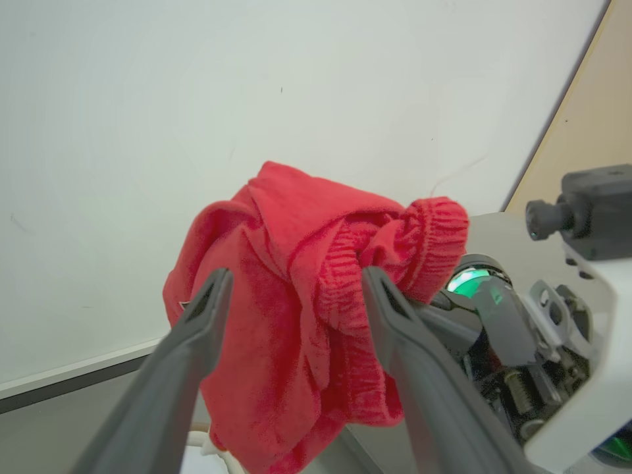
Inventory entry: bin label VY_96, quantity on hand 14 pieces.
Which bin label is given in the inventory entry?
VY_96

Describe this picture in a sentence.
A crumpled piece of soft fabric hangs in front of a pale wall, with two gripper fingers in the foreground and some robotic equipment on the right.

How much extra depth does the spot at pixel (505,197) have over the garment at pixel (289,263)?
Roughly 154.8 centimetres farther from the camera.

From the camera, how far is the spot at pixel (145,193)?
The camera is 51.8 centimetres from the spot at pixel (145,193).

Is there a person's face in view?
No, there isn't.

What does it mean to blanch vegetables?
Boil them briefly, then cool them quickly

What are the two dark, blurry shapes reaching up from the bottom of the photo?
They look like the fingers of the gripper.

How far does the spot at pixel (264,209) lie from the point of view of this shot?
13.9 centimetres.

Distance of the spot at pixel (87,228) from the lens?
It's 47.9 centimetres away.

